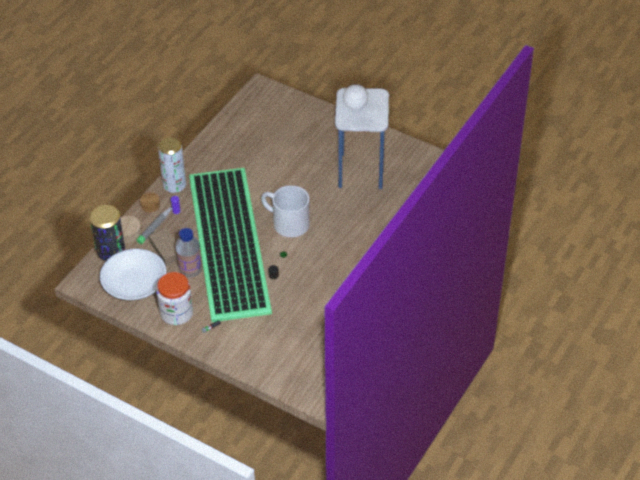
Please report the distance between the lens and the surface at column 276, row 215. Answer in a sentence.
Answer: The depth of the surface at column 276, row 215 is 3.25 meters.
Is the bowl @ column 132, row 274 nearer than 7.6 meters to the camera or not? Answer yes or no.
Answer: yes
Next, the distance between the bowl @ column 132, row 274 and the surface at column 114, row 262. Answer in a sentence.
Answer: A straight line from the bowl @ column 132, row 274 to the surface at column 114, row 262 would be 0.05 meters long.
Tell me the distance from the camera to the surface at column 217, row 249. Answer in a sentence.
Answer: Along the camera's viewing axis, the surface at column 217, row 249 is 3.23 meters out.
